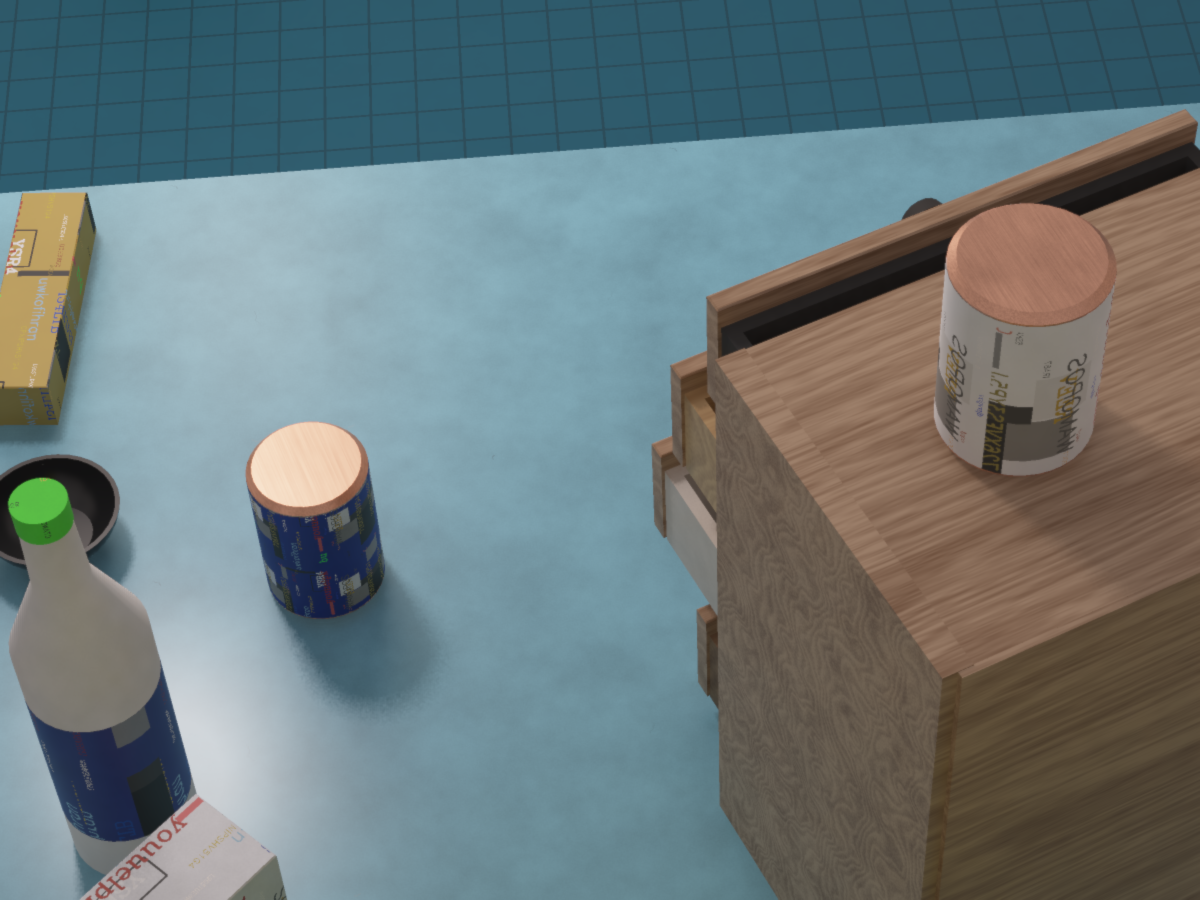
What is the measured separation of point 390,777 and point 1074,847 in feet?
1.481

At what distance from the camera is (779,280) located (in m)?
1.382

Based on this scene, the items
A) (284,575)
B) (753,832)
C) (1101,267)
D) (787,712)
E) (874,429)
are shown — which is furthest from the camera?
(284,575)

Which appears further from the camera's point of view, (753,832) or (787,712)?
(753,832)

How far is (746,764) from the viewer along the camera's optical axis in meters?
1.537

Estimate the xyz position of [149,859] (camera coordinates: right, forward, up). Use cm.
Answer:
(-22.8, 140.4, -20.8)

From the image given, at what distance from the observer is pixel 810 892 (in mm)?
1514

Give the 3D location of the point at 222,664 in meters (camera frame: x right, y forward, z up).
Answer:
(-0.232, 1.702, -0.132)

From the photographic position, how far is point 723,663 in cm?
150.4

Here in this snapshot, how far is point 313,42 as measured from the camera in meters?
2.978

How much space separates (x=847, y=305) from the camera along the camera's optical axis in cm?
140.2

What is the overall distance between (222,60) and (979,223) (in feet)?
6.105

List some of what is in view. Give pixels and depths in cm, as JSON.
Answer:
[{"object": "box", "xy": [42, 304], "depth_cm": 185.2}]

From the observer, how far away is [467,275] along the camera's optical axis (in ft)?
6.257

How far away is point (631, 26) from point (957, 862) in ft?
5.846

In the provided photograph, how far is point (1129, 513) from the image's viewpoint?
125.5 cm

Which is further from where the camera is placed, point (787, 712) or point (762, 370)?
point (787, 712)

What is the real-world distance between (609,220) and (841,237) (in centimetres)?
16.2
